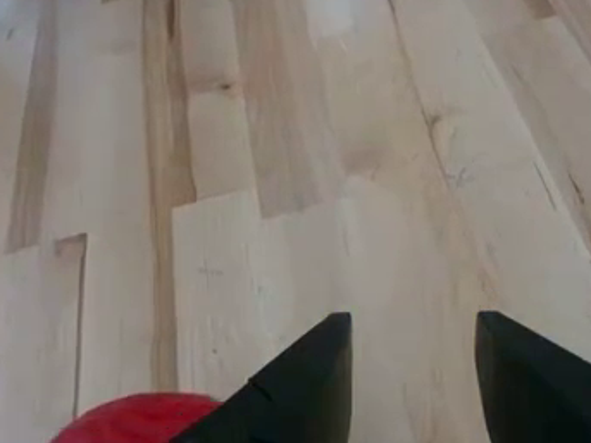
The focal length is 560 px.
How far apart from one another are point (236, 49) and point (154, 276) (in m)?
0.149

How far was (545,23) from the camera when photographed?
0.290 meters

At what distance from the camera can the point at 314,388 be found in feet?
0.235

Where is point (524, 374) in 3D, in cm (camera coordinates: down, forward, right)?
(2.2, 7.7, 3.3)

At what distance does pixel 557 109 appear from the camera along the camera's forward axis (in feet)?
0.849

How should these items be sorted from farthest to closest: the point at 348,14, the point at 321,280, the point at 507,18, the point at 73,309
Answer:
the point at 348,14 → the point at 507,18 → the point at 73,309 → the point at 321,280

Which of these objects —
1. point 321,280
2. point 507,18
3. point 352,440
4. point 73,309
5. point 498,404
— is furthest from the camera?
point 507,18

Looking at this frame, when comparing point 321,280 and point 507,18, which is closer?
point 321,280

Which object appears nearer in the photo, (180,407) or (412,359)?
(180,407)

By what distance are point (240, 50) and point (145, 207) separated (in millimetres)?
113

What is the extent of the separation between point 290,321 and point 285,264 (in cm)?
2.7

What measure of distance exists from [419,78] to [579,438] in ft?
0.829

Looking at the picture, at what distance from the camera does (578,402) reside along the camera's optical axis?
6.4 cm

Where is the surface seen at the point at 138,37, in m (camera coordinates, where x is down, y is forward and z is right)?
(-0.115, 0.365, -0.096)

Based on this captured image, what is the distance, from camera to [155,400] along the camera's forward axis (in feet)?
0.589

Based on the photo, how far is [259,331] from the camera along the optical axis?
0.778 ft

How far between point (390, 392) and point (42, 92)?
0.279m

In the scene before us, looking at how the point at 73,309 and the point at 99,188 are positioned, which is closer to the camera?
the point at 73,309

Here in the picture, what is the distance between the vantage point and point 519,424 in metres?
0.080

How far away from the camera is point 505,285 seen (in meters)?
0.219

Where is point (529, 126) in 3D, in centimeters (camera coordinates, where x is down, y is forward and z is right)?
(-4.6, 25.7, 11.3)

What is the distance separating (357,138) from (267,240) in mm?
69

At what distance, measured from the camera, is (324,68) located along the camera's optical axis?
1.022 feet
